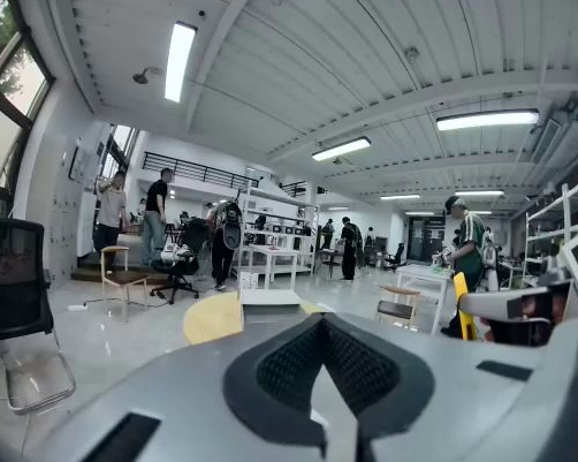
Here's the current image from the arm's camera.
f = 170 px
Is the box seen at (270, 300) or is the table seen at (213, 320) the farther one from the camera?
The box, it's more distant.

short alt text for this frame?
People working in a bright open workshop

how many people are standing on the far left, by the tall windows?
Two

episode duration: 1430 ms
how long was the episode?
1430 ms

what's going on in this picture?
A wide-angle wrist view shows a gripper over a grey surface, with several people standing around a white room full of chairs, shelves and tables.

